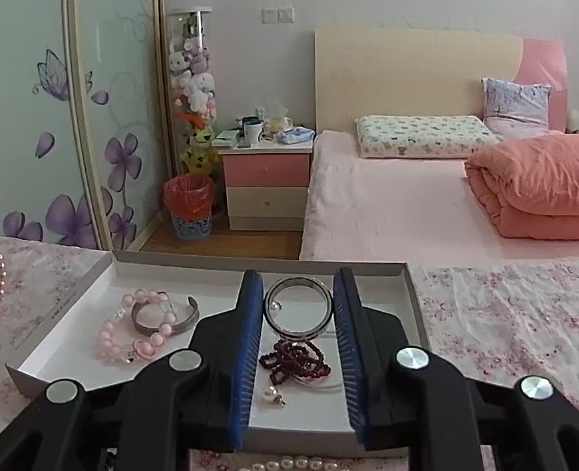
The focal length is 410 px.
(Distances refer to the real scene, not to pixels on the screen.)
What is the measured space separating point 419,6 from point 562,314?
6.853 feet

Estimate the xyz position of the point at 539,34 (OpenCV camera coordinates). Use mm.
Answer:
(1476, -1126, 1867)

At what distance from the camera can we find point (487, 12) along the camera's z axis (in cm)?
186.6

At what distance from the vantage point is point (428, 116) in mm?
2042

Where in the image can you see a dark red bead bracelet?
[297, 357]

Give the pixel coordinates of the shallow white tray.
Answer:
(80,299)

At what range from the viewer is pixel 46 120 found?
50.72 inches

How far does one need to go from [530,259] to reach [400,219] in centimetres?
43.3

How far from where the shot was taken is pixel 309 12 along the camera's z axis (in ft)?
6.556

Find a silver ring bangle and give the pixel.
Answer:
(297, 309)

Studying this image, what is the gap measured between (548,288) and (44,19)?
1.651m

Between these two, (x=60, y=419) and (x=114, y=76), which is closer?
(x=60, y=419)

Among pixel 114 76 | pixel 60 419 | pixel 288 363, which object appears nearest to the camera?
pixel 60 419

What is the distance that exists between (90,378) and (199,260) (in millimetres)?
178

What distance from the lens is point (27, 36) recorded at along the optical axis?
1.097 m

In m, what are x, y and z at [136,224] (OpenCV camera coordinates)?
(-0.794, -0.044, 2.041)

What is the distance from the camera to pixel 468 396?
0.066 metres

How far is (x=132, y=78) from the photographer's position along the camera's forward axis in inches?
73.36

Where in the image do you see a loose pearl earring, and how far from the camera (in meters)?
(271,396), 0.294 meters

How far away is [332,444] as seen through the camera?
0.237 metres

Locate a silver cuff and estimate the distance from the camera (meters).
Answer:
[167,316], 0.365 meters

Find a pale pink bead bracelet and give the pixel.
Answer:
(127, 332)

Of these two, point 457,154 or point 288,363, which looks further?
point 457,154
